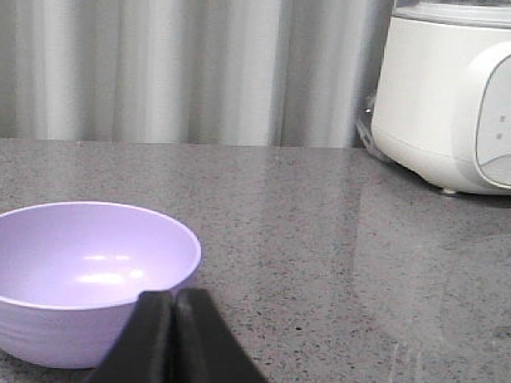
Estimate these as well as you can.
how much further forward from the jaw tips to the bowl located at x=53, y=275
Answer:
Around 24.1 centimetres forward.
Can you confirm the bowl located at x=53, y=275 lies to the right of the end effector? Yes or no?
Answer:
no
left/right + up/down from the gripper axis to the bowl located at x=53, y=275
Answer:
Move 7.5 centimetres left and 12.4 centimetres down.
